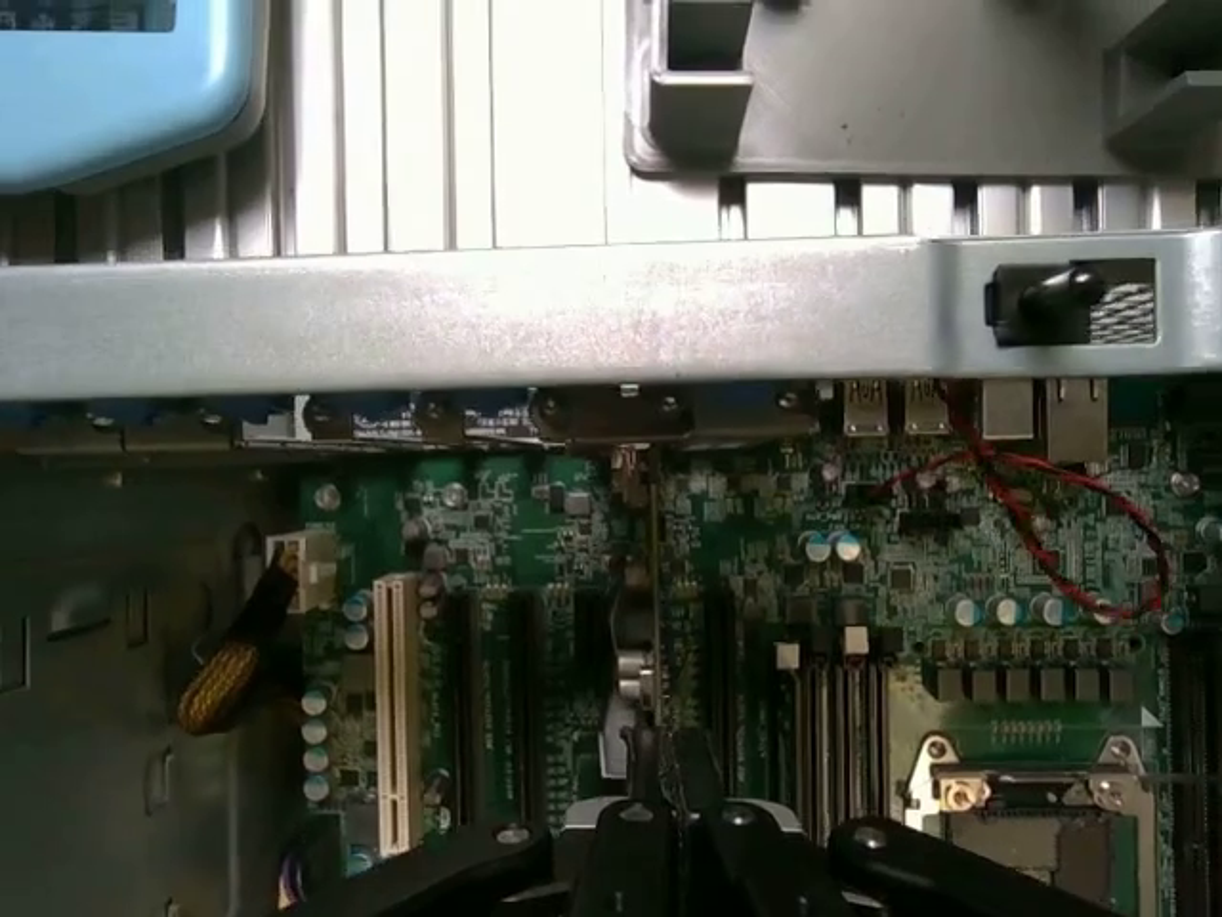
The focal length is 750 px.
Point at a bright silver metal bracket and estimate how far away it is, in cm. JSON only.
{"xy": [804, 306], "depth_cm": 8.8}
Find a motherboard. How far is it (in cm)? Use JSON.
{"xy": [829, 600], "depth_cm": 23.7}
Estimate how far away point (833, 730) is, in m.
0.234
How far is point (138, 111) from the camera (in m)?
0.225
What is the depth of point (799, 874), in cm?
8.8
